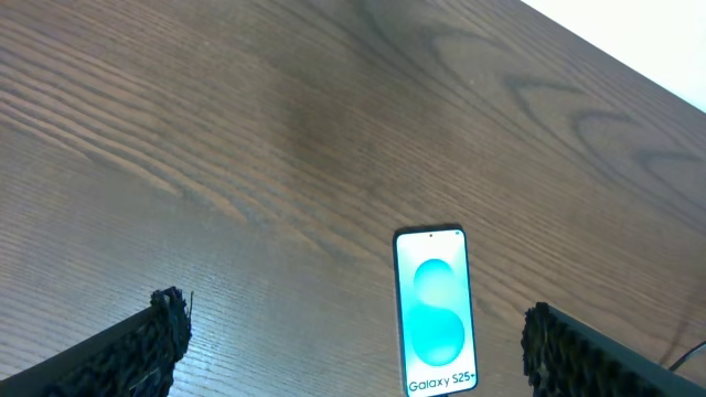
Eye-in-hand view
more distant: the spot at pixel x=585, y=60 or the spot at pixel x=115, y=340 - the spot at pixel x=585, y=60
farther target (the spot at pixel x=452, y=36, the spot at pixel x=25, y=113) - the spot at pixel x=452, y=36
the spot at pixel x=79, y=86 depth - 29.6 centimeters
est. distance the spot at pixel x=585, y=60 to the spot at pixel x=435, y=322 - 36.4 centimeters
